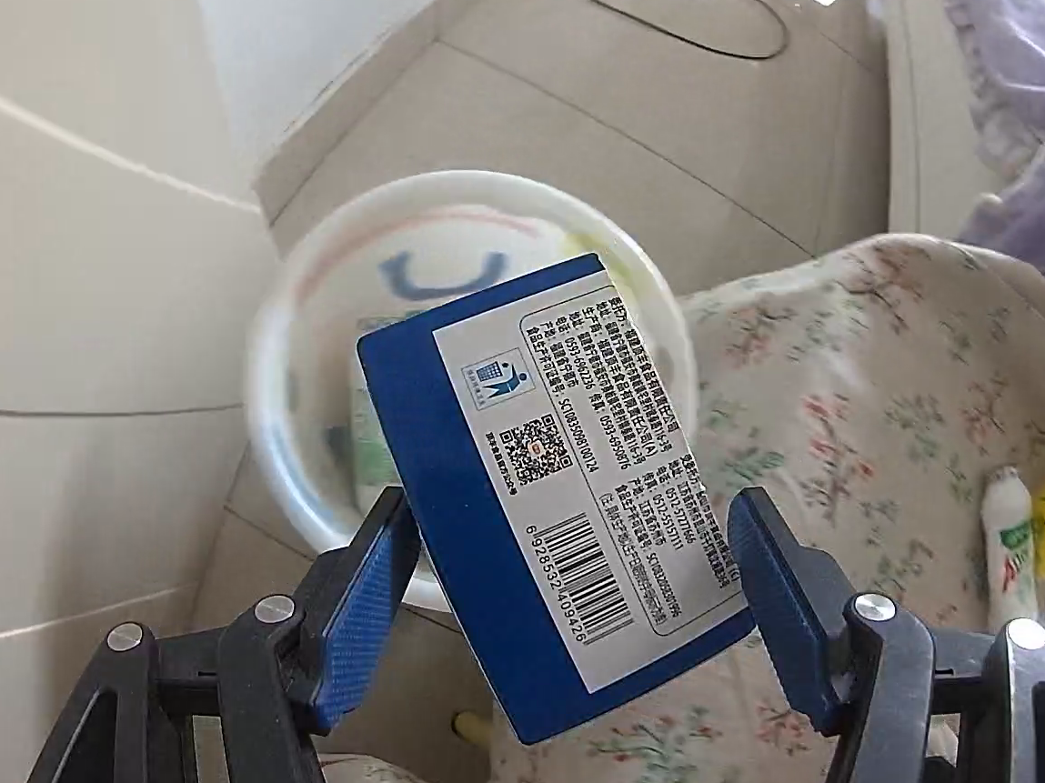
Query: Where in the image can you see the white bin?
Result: (296, 367)
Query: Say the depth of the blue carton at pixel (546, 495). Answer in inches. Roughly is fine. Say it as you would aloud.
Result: Four inches.
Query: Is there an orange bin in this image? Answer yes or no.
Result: No.
